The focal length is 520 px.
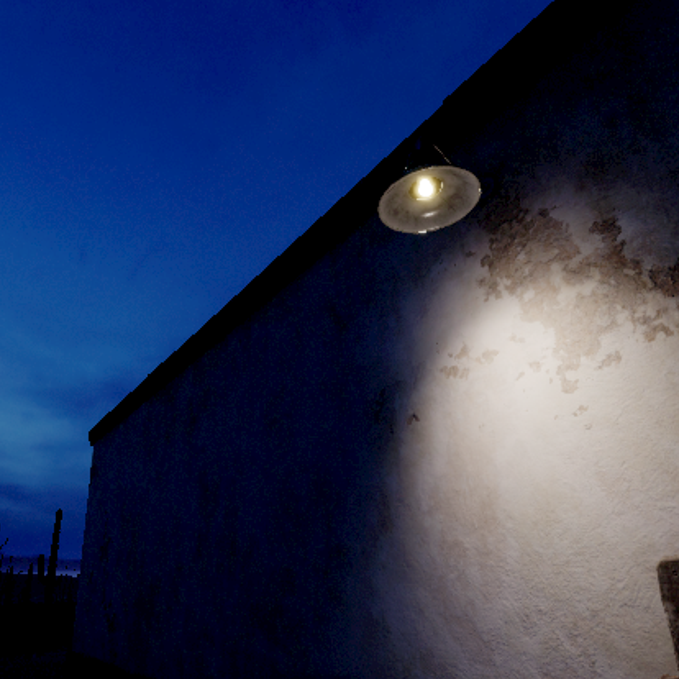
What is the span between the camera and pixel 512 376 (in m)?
2.60

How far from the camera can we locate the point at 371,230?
3698mm

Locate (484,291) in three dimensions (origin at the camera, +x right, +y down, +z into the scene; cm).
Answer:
(73, -24, 284)

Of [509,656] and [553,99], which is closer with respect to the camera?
[509,656]

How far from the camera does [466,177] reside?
249 centimetres

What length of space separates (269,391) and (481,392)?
205 centimetres

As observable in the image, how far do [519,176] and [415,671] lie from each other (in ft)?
8.34

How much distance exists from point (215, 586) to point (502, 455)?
3.00m

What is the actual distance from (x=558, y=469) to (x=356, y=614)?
149 cm

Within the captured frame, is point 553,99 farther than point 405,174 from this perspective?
Yes

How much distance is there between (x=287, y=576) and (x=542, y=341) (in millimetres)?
2332

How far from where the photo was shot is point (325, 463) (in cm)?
354

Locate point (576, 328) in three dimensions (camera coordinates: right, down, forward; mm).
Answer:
(997, -40, 2419)

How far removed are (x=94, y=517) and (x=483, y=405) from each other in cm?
719

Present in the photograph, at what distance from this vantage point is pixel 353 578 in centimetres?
310

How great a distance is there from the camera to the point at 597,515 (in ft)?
7.14

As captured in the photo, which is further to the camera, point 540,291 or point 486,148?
point 486,148

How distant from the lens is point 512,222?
281cm

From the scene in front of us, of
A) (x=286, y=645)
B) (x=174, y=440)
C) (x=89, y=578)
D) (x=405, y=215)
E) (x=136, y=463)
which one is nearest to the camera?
(x=405, y=215)

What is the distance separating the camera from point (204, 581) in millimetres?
4510

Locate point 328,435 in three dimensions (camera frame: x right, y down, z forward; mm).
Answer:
(-85, 657, 3576)

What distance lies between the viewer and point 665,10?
245 cm

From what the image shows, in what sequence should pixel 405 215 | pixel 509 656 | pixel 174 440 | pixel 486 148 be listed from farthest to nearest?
pixel 174 440 → pixel 486 148 → pixel 405 215 → pixel 509 656
